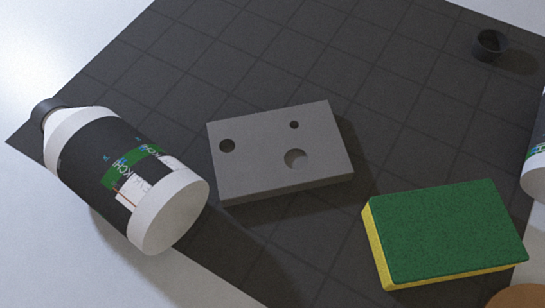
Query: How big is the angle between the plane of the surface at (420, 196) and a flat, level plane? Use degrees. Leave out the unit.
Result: 0
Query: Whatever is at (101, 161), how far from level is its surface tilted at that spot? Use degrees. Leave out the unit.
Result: 11
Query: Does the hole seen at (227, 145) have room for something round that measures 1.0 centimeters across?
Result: yes
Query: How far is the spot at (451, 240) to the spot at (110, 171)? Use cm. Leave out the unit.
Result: 24.1
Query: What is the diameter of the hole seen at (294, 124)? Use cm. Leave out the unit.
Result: 0.9
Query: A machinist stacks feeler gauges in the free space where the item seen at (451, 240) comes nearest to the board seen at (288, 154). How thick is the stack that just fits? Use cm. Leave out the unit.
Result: 2.9
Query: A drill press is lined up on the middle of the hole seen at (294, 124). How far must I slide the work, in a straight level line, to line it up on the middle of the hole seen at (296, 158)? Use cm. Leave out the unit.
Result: 3.4
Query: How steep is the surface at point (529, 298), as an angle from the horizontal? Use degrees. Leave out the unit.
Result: 0
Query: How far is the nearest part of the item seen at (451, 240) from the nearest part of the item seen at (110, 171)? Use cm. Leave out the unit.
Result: 12.1
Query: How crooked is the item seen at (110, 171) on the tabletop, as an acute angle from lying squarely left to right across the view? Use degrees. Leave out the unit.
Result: 37
